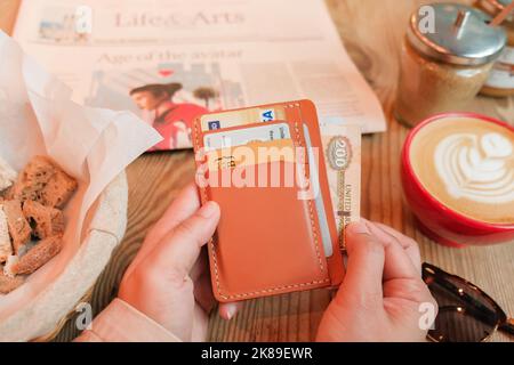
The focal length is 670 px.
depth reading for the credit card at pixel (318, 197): 15.9 in
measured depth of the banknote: 16.6 in
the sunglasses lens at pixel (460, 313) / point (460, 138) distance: 4.5 in
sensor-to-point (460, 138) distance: 17.7 in
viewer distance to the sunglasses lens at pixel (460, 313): 16.6 in
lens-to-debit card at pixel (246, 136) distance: 15.6 in
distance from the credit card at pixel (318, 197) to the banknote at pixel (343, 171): 1.2 in
